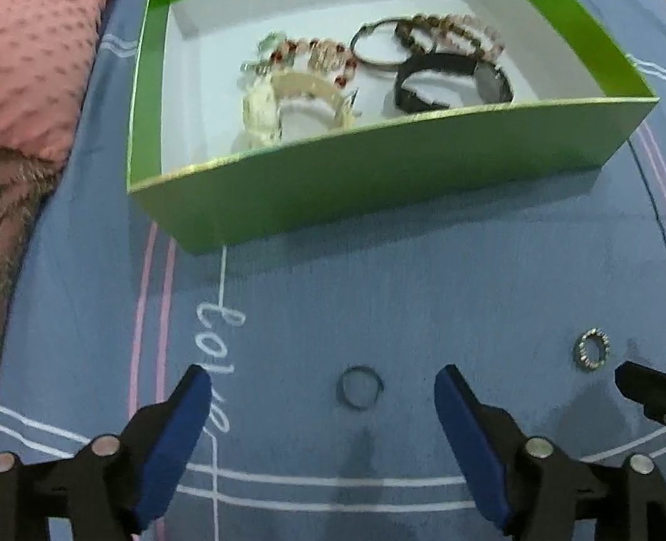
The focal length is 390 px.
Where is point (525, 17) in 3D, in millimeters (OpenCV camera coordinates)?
(154, -198, 227)

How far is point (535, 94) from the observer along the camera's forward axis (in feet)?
0.754

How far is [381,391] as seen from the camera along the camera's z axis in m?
0.175

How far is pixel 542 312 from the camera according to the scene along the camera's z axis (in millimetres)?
184

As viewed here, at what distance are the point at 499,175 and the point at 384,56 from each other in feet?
0.400

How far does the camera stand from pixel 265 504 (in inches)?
6.20

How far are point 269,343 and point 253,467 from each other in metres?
0.062

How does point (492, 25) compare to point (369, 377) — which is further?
point (492, 25)

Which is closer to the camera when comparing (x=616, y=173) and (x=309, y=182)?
(x=309, y=182)

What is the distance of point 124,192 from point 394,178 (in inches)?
6.45

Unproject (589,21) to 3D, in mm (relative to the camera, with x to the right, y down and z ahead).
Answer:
(168, -160, 168)

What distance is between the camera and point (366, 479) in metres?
0.161

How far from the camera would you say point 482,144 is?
0.528 feet

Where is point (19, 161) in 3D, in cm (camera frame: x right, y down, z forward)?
(-21.7, -7.7, 19.5)

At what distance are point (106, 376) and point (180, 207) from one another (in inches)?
4.15

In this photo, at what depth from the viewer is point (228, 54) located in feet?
0.816

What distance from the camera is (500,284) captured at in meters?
0.189

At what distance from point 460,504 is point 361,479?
52mm

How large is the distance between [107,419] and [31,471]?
12.8 cm

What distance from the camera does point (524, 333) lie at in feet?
0.593

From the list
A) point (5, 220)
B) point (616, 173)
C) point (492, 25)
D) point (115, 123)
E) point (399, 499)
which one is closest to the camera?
point (399, 499)

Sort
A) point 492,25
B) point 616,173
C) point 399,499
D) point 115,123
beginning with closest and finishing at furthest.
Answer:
point 399,499 → point 616,173 → point 115,123 → point 492,25

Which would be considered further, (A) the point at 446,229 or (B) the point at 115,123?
(B) the point at 115,123
